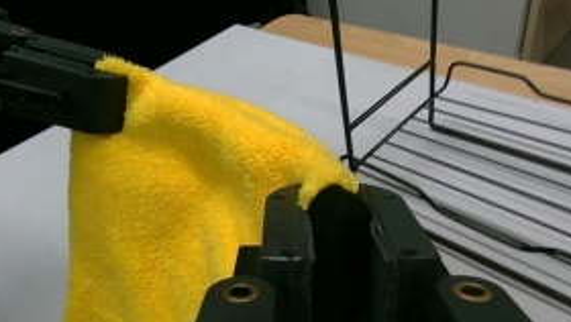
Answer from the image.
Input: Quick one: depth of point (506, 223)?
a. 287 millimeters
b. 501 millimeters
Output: a.
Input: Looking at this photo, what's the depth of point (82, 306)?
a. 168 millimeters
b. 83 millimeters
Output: a.
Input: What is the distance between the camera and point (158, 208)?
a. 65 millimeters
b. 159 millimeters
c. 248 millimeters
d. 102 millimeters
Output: b.
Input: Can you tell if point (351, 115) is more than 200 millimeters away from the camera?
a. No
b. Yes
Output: b.
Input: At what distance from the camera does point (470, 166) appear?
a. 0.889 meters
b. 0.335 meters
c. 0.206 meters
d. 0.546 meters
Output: b.
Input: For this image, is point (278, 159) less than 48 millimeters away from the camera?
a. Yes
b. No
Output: b.
